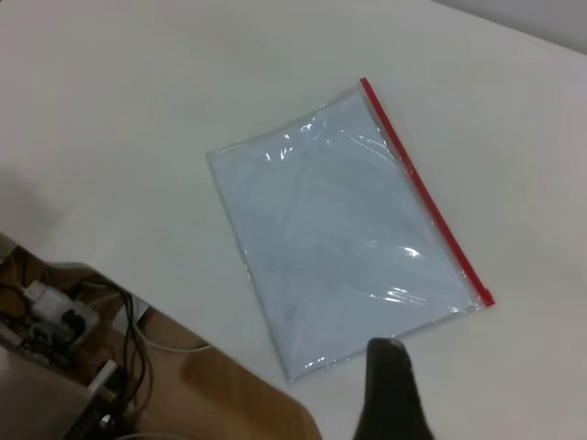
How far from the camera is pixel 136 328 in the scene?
1.56 meters

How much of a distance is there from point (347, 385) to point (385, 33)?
1.592ft

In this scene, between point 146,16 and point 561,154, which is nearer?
point 561,154

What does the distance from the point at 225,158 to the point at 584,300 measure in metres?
0.44

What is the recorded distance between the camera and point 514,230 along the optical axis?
24.72 inches

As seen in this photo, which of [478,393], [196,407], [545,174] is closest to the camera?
[478,393]

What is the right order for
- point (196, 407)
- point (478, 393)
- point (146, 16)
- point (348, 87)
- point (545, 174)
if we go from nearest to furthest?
point (478, 393)
point (545, 174)
point (348, 87)
point (146, 16)
point (196, 407)

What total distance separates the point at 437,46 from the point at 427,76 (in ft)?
0.18

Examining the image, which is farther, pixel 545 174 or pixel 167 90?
pixel 167 90

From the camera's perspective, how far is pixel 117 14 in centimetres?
86.7

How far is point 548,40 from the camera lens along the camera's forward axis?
2.522ft

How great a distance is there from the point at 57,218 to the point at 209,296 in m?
0.23

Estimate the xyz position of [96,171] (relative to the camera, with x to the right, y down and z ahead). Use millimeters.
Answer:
(-252, -70, 738)

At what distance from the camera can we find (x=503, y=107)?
70.3 centimetres

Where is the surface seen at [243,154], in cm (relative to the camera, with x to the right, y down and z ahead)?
(-5.8, -9.1, 71.9)

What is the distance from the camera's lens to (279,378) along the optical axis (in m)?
0.59

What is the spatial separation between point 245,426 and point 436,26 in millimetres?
1044

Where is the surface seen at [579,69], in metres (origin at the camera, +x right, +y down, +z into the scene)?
(0.369, -0.198, 0.715)

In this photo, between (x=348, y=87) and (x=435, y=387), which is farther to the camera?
(x=348, y=87)

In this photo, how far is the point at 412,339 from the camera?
587 millimetres

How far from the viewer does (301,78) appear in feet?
2.51

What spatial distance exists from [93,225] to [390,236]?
0.37 metres

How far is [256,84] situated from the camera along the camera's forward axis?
30.33 inches
